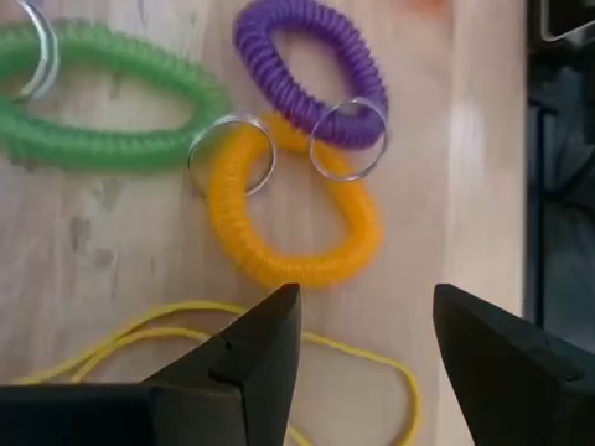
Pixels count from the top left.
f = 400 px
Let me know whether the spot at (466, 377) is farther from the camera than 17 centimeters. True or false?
false
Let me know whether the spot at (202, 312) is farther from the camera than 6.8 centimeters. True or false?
true
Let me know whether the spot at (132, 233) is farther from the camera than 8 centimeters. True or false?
true
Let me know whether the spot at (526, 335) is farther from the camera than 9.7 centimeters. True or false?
false
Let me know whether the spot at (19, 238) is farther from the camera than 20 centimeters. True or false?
false
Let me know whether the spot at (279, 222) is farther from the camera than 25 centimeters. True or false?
false
